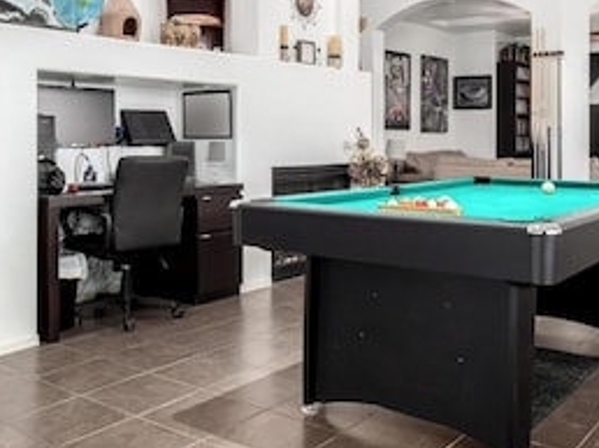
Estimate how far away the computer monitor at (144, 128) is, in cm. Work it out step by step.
Edge pixels: (120, 126), (172, 128)
Physical size ≈ 36.6 cm
Size in the image = √((172 - 120)² + (128 - 126)²) = 52 px
Focal length ≈ 730 px
Distance = focal length · physical size / size in the image = 730 · 36.6 / 52 = 513.8 cm
